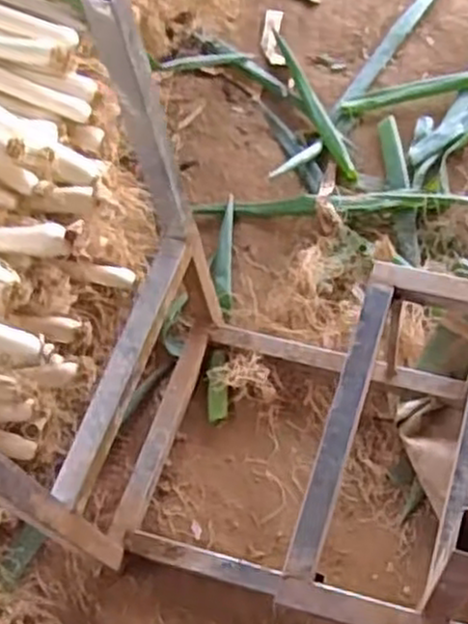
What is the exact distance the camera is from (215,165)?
1.089 meters

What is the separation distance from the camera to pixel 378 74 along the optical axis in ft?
3.776

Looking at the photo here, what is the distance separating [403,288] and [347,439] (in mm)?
172

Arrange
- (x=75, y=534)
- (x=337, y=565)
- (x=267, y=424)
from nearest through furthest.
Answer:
(x=75, y=534)
(x=337, y=565)
(x=267, y=424)

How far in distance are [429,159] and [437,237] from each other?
0.120 m

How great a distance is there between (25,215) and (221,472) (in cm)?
36.7

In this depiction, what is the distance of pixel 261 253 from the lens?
101.3 cm

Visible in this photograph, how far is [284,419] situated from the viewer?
2.896 feet

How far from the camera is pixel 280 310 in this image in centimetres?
93.4

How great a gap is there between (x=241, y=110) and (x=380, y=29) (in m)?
0.267

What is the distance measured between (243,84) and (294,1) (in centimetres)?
19.6

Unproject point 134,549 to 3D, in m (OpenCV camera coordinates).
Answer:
(-0.109, 0.261, 0.801)

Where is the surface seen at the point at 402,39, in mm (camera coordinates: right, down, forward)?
(263, -416, 1183)

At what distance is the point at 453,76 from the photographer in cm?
111.8

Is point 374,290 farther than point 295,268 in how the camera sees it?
No

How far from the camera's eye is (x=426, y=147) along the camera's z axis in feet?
3.435

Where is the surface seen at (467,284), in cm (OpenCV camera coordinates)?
(22.5, -2.7, 70.4)

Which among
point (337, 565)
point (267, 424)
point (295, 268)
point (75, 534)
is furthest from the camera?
point (295, 268)

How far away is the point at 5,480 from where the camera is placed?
54.6cm

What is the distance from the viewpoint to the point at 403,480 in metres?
0.822

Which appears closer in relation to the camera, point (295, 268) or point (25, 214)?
point (25, 214)

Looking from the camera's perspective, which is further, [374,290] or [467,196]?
[467,196]

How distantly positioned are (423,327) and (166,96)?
1.749 ft
